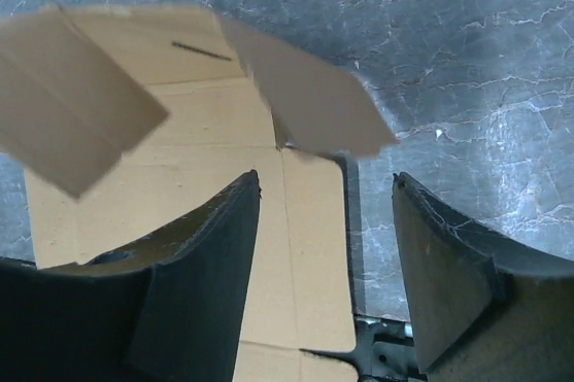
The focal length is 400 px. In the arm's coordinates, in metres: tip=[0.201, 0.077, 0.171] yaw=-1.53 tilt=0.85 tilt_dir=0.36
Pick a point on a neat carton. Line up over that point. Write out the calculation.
Neat carton: pixel (159, 181)
Where the gripper would land: (399, 139)
Offset right in the picture ~ -0.224 m
Offset up in the picture ~ -0.046 m
Picture right, in the arm's axes = (cos(yaw), sin(yaw)) = (cos(-1.53), sin(-1.53)) = (0.041, -0.999)
Picture up, in the arm's axes = (-sin(yaw), cos(yaw)) = (0.999, 0.041)
Move = offset right * picture right + offset up * picture up = -0.224 * (0.041, -0.999) + (-0.046) * (0.999, 0.041) = (-0.055, 0.222) m
Goal = tip + move = (0.201, 0.077) + (-0.055, 0.222) = (0.146, 0.299) m
Length of the move = sqrt((-0.055)**2 + 0.222**2) = 0.229 m
Lined up before the move (within 0.02 m)? 0.229 >= 0.02, so no
